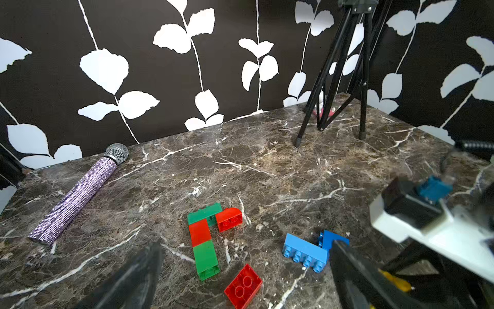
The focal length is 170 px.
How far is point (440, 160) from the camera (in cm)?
45.1
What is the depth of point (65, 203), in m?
0.34
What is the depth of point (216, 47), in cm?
50.5
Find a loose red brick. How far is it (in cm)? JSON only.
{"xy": [244, 285], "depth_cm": 24.8}
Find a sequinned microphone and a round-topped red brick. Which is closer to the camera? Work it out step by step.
Sequinned microphone: at (77, 195), depth: about 35.4 cm
Round-topped red brick: at (229, 219), depth: about 31.3 cm
Comparison: 31.3 < 35.4
Closer: round-topped red brick
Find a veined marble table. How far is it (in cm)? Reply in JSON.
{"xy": [267, 165], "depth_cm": 45.4}
